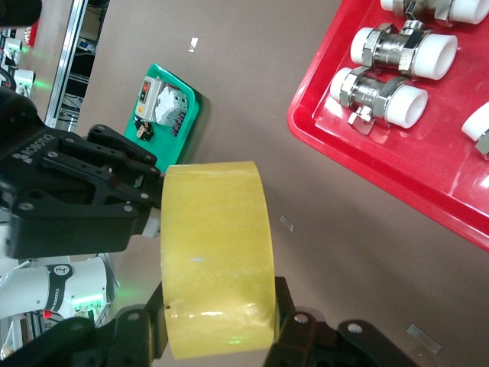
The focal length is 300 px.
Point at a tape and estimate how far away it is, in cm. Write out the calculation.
Pixel: (218, 275)
Edges: (161, 263), (272, 256)
Span in pixels = sqrt((272 - 161)**2 + (263 - 256)**2) = 111 px
Actual span ~ 5.0 cm
Distance = focal length * actual span / span in pixels = 300 * 5.0 / 111 = 13.5 cm
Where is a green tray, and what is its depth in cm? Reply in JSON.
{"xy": [165, 145], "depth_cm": 71.9}
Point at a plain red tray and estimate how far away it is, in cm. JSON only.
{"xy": [429, 164], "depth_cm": 32.0}
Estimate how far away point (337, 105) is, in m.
0.41
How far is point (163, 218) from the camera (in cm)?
14.0
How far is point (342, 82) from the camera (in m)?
0.35
